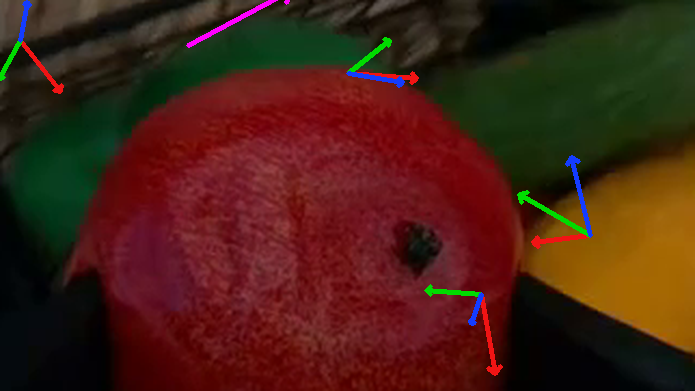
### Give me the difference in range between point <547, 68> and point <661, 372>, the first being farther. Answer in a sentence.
It's 5 inches deeper.

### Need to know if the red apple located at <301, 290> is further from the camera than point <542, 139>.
No

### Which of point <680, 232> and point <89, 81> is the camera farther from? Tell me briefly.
point <89, 81>

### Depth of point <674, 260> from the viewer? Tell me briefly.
Roughly 8 inches.

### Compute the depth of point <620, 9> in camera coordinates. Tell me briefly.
About 8 inches.

